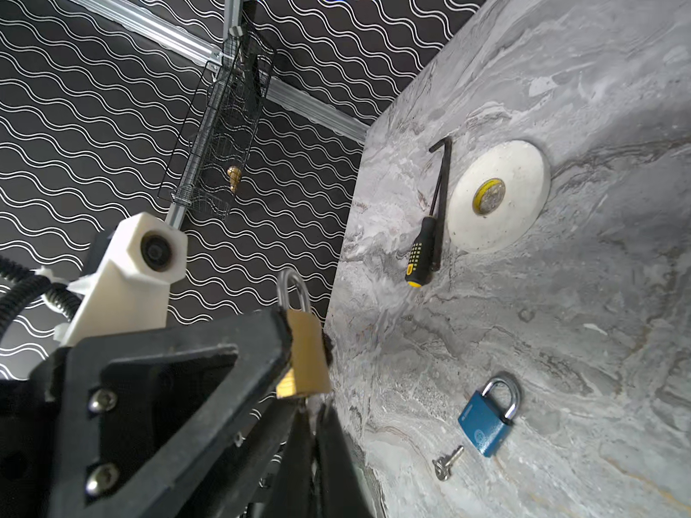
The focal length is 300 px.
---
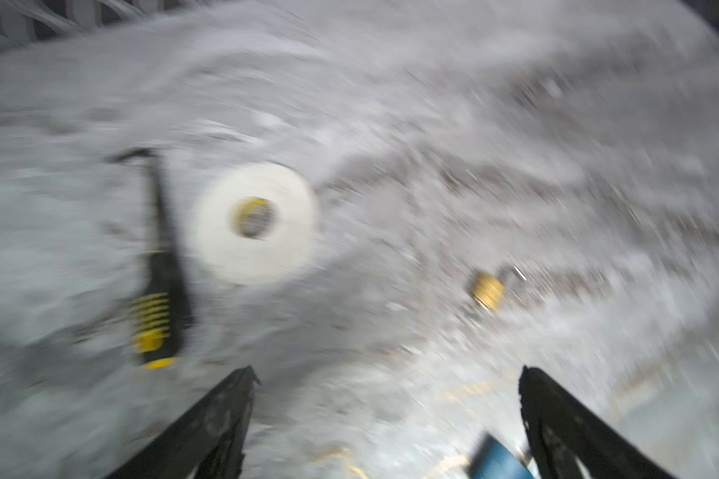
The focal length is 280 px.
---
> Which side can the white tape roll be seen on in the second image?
left
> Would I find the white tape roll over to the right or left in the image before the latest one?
right
